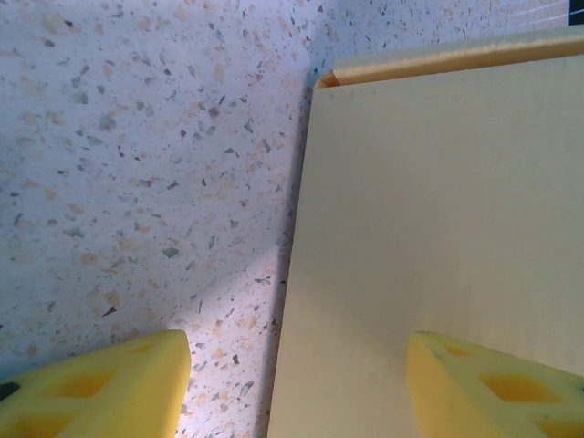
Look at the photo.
(1) to point at the box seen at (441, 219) how must the gripper move in left right and up down
(1) left 0.04 m / down 0.03 m
(2) right 0.04 m / down 0.03 m
(3) right 0.04 m / up 0.03 m
(4) left 0.04 m / up 0.03 m
Solution: (3)
